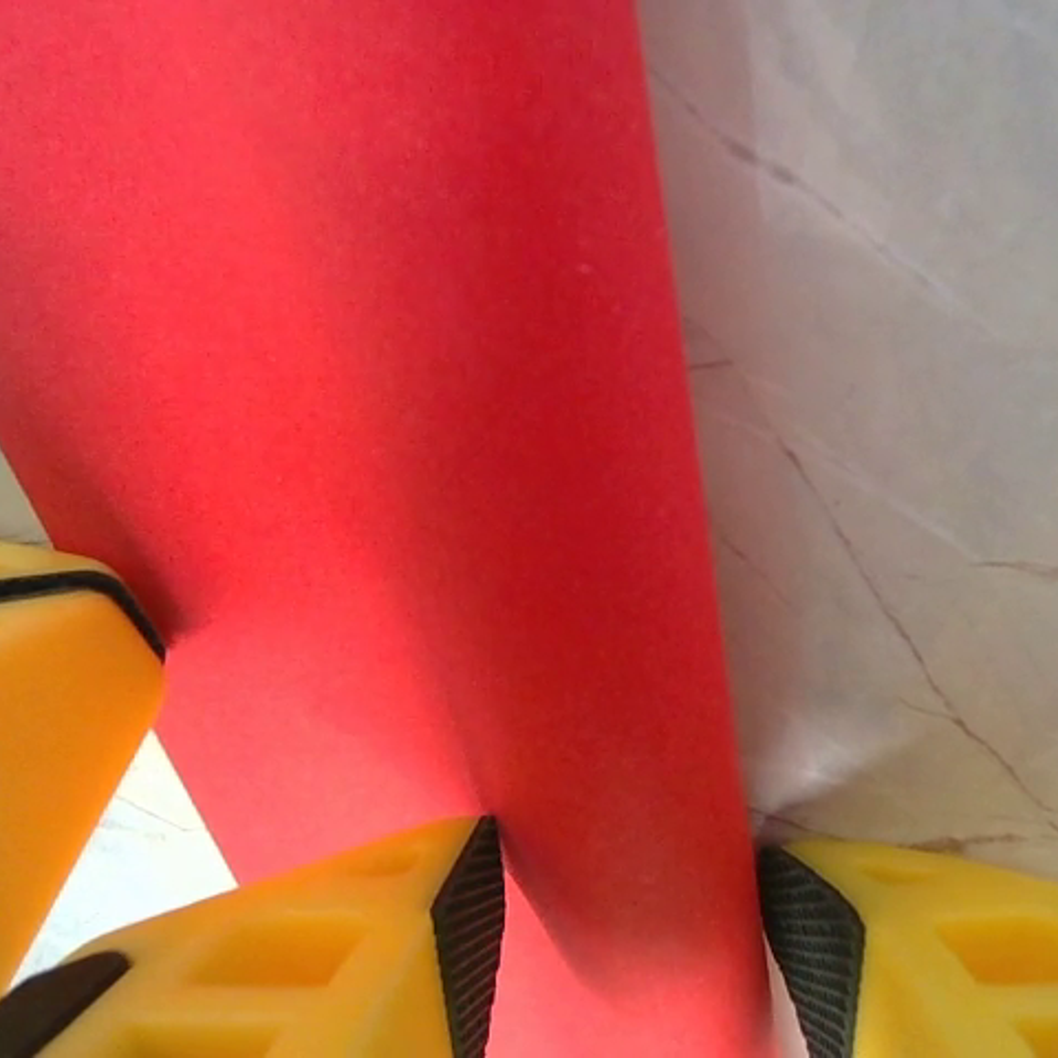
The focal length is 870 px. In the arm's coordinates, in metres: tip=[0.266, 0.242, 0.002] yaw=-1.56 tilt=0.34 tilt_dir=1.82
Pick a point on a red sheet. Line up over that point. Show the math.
Red sheet: pixel (309, 309)
Going straight down, the gripper lands at: (649, 858)
Error right in the picture ≈ -0.029 m
Error up in the picture ≈ 0.057 m
Picture right, in the arm's axes = (cos(yaw), sin(yaw)) = (cos(-1.56), sin(-1.56)) = (0.011, -1.000)
Picture up, in the arm's axes = (-sin(yaw), cos(yaw)) = (1.000, 0.011)
Move = error right × picture right + error up × picture up = -0.029 × (0.011, -1.000) + 0.057 × (1.000, 0.011) = (0.057, 0.030) m
Target = tip + move = (0.266, 0.242) + (0.057, 0.030) = (0.323, 0.272) m
Distance to move = √(0.057² + 0.030²) = 0.064 m
Already lined up (within 0.02 m)? 0.064 ≥ 0.02, so no
